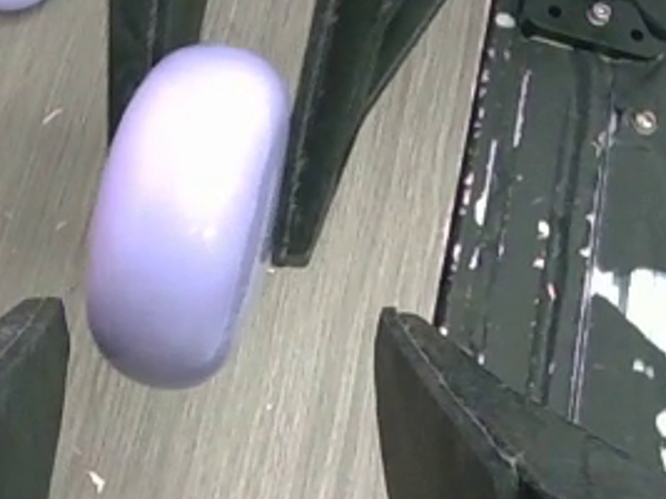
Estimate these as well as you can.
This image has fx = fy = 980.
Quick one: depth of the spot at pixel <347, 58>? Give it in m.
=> 0.138
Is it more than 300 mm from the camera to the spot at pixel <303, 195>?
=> nope
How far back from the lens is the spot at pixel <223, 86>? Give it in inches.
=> 5.0
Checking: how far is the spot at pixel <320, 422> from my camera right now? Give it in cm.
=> 39.0
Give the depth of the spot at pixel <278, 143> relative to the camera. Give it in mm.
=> 132
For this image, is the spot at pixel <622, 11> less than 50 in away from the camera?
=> yep
